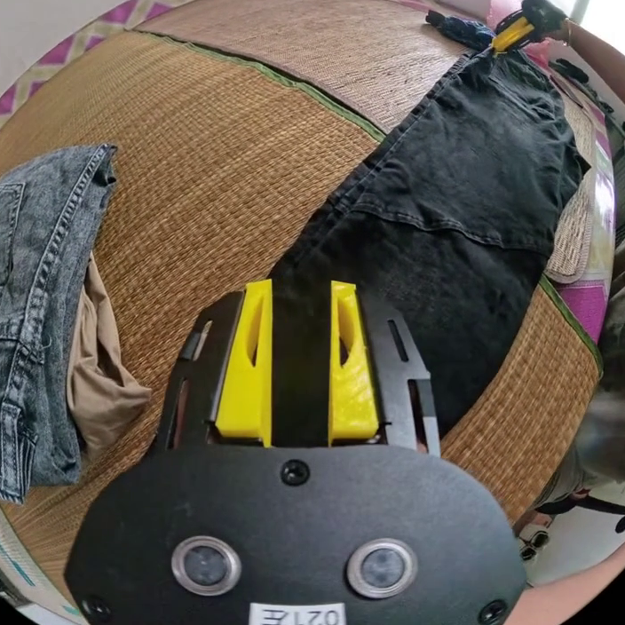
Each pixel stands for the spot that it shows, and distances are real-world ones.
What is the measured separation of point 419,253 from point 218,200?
12.32 inches

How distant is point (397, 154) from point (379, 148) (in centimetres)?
3.3

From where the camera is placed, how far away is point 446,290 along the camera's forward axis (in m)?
0.31

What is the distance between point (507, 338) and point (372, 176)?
32.1cm

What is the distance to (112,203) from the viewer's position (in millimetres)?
354

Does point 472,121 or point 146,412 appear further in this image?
point 472,121

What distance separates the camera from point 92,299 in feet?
1.00

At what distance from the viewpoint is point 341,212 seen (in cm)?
32.8

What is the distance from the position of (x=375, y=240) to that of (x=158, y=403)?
14.47 inches

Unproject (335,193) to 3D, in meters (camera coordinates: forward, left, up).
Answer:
(0.335, -0.034, 0.170)

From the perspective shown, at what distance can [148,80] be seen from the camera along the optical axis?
460 millimetres

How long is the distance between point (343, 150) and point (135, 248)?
39.0cm

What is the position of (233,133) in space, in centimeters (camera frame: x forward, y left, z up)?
(37.9, 15.0, 33.4)

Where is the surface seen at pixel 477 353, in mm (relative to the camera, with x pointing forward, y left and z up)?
(295, -221, -60)

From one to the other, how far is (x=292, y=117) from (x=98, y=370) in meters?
0.54

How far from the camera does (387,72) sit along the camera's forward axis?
1.517ft

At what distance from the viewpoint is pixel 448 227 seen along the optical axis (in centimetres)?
33.4

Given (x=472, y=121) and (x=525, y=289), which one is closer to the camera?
(x=525, y=289)

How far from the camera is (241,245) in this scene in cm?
33.5

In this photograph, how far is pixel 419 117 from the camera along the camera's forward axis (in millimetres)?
400
